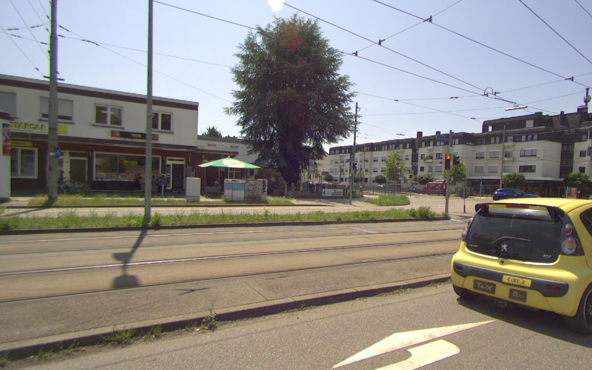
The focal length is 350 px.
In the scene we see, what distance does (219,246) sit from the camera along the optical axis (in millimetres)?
7559

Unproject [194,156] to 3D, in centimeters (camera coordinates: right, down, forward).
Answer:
(-875, -236, 3068)

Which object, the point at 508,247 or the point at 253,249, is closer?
the point at 508,247

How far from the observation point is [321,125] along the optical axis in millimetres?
36258

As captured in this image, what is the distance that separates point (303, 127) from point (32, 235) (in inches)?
1350

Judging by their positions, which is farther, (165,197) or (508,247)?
(165,197)

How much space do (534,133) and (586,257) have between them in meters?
70.3

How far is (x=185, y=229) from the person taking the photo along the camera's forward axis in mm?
9747

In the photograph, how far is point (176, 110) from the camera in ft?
87.9

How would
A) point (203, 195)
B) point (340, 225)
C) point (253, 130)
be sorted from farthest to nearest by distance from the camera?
point (253, 130) → point (203, 195) → point (340, 225)

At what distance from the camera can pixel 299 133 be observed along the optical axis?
40.4 meters

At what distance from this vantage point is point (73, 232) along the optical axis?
28.7ft

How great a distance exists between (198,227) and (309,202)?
14.8 metres

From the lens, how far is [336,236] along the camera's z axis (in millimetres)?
9364

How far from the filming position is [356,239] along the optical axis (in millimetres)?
9086

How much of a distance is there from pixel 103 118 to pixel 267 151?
48.4 feet

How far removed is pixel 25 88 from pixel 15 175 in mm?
5669

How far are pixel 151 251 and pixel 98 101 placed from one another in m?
21.5

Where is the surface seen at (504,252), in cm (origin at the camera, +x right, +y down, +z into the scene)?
(250, 77, 404)

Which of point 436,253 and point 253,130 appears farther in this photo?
point 253,130

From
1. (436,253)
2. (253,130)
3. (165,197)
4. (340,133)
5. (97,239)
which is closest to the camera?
(436,253)

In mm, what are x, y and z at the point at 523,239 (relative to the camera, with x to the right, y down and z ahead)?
(2702, 622, 3981)

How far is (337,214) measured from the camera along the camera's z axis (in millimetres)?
13030
